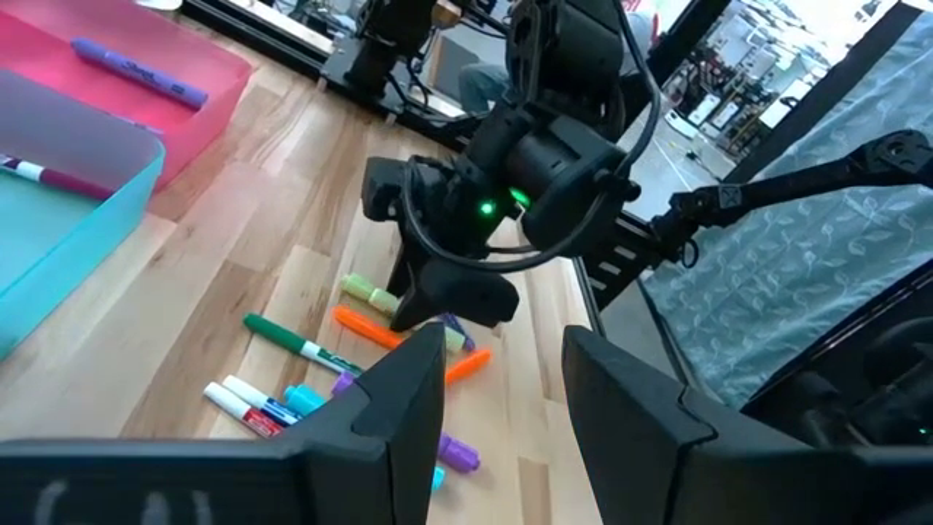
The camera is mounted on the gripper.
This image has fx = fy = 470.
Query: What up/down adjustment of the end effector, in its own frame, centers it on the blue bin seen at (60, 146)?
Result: up by 2.2 cm
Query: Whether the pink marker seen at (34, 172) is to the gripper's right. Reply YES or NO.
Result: NO
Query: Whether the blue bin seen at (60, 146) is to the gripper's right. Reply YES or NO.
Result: NO
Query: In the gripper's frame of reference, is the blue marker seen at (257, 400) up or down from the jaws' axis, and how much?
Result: down by 13.0 cm
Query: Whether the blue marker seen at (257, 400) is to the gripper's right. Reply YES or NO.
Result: NO
